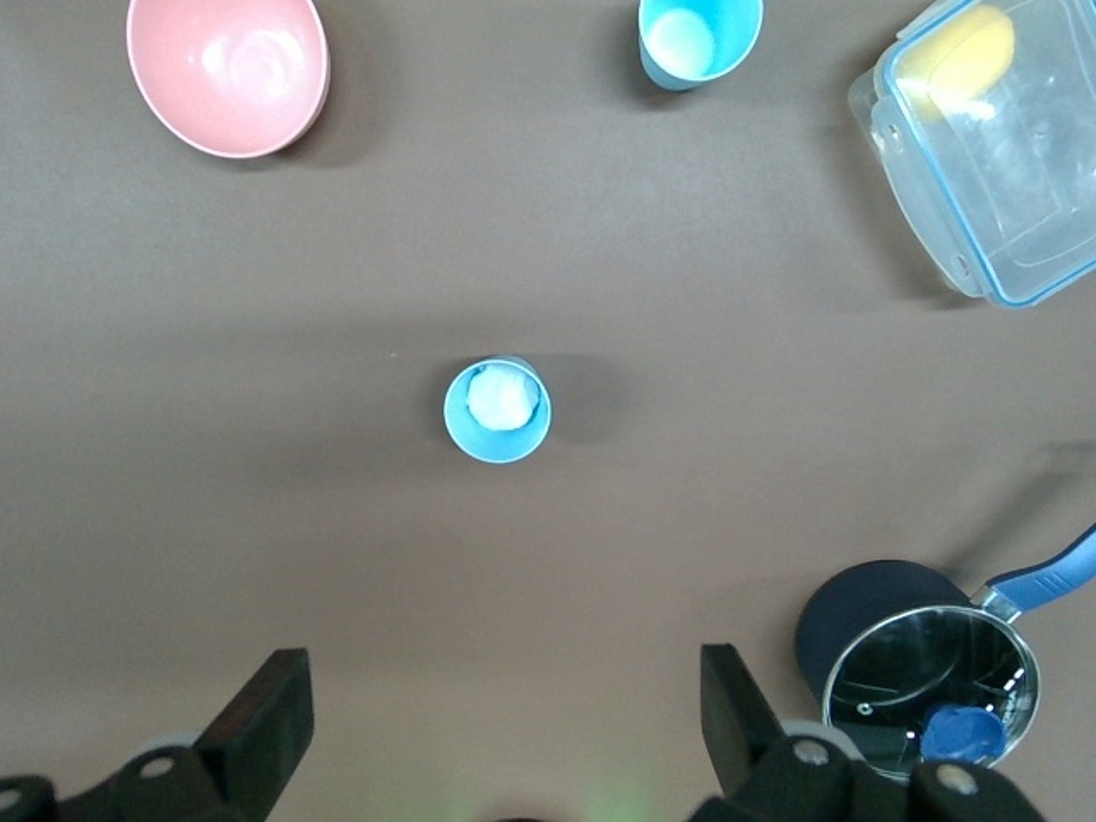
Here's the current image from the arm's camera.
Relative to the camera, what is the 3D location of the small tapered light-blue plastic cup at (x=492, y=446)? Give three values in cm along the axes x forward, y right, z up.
(55.3, -5.0, -2.7)
